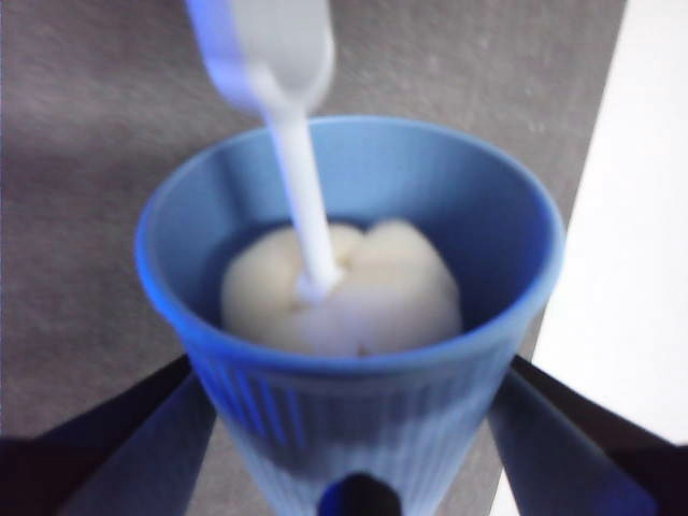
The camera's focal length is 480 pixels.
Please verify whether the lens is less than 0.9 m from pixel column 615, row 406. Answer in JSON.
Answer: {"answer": true}
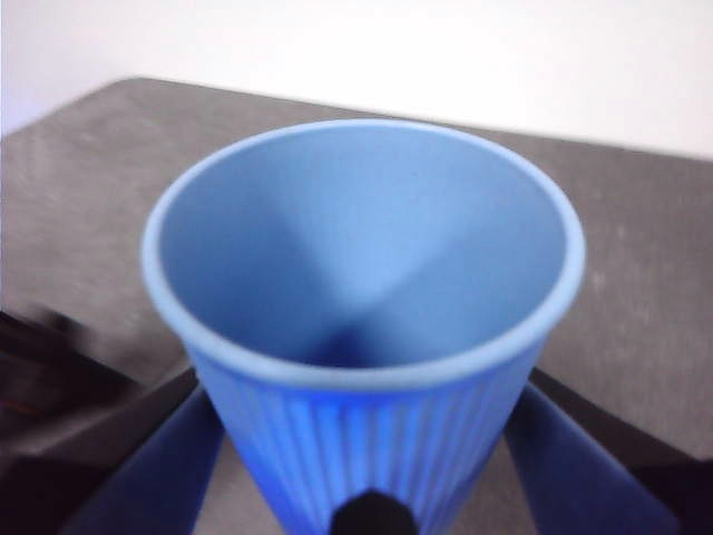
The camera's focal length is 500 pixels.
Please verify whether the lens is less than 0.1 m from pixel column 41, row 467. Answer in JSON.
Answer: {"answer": true}
